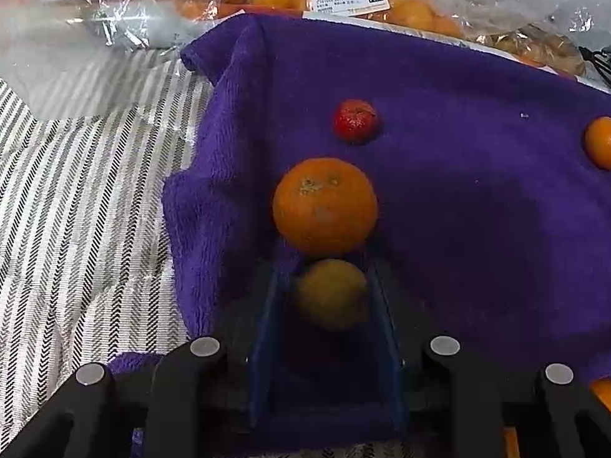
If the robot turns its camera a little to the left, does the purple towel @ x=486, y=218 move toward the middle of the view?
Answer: no
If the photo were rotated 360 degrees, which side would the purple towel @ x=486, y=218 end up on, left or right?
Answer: right
